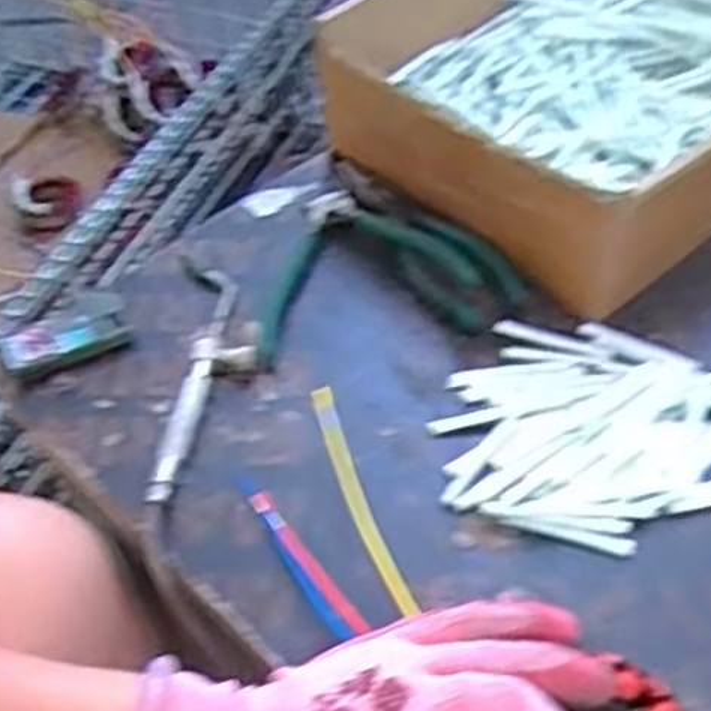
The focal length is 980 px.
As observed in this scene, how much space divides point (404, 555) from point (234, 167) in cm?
78.7

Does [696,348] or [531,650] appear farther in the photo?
[696,348]

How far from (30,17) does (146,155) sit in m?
1.128

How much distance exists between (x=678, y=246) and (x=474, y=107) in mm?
170

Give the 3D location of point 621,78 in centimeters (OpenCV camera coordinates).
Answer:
(17.8, -18.4, 65.8)

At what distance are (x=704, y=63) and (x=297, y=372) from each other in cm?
36.6

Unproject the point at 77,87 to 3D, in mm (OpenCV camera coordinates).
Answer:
(-415, -399, 1482)

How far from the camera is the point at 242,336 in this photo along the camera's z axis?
0.548 metres

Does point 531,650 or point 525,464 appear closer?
point 531,650

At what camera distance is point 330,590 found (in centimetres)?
45.3

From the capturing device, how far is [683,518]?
0.462 metres

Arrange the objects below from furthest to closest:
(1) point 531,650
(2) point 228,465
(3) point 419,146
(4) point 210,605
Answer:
1. (3) point 419,146
2. (2) point 228,465
3. (4) point 210,605
4. (1) point 531,650

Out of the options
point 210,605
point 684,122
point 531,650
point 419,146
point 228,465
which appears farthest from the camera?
point 684,122

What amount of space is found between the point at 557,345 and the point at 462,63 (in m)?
0.234

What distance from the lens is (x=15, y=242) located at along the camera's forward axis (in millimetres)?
1340

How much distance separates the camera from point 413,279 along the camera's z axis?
567 mm

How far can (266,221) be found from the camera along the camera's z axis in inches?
24.44

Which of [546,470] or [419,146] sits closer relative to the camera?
[546,470]

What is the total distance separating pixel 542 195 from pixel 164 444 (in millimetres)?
234

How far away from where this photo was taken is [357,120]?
24.12 inches

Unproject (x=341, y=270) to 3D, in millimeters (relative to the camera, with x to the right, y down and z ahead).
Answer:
(-8, -50, 583)

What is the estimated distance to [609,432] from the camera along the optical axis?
48.1 cm

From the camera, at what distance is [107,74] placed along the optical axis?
4.704 feet
